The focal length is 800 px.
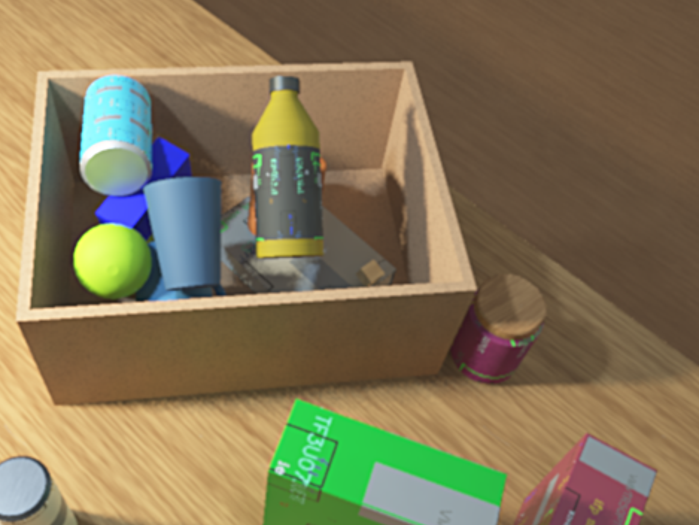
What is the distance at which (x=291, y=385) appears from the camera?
83.2cm

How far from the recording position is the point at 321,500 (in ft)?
1.878

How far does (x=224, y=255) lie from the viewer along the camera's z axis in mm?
899

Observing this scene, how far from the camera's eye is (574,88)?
7.481ft

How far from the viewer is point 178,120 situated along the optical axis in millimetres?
890

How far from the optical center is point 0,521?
600mm

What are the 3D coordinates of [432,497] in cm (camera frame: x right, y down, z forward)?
(5.9, 16.6, 56.4)

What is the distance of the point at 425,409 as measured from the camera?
0.838m

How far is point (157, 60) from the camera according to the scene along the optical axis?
1.086 m

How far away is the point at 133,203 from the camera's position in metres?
0.774

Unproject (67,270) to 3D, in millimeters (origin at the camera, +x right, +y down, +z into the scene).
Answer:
(-310, 9, 861)

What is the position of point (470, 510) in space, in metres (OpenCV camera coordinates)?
(0.084, 0.174, 0.561)

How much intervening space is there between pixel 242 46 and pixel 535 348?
1.912 feet
